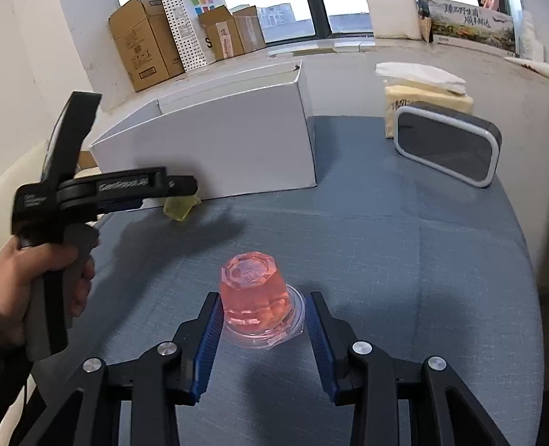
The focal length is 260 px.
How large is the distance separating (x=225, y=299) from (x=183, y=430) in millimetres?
101

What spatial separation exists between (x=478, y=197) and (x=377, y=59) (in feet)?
1.14

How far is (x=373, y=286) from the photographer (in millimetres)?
177

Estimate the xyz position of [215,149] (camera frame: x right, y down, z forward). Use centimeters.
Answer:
(-6.3, -8.0, 26.4)

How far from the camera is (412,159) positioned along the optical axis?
0.29m

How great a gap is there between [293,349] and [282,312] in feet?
0.15

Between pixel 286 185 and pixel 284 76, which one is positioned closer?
pixel 286 185

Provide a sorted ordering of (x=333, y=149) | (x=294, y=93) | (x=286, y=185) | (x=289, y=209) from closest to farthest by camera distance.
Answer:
1. (x=294, y=93)
2. (x=289, y=209)
3. (x=286, y=185)
4. (x=333, y=149)

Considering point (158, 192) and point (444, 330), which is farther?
point (158, 192)

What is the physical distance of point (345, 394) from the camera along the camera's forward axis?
6.1 centimetres

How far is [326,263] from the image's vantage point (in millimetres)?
204

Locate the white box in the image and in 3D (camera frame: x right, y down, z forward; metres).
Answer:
(225,145), at (-0.051, -0.082, 0.260)

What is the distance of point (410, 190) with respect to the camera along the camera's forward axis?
24.7 centimetres

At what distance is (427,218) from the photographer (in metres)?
0.21

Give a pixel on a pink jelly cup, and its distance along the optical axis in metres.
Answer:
(254, 296), 0.124 metres

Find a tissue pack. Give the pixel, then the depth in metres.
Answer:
[426,97], 0.271 metres

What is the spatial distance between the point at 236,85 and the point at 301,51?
18.6 cm

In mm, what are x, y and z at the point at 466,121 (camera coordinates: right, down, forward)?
(208, -112, 205)

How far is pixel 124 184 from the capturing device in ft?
0.52

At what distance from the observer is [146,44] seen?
0.70 m
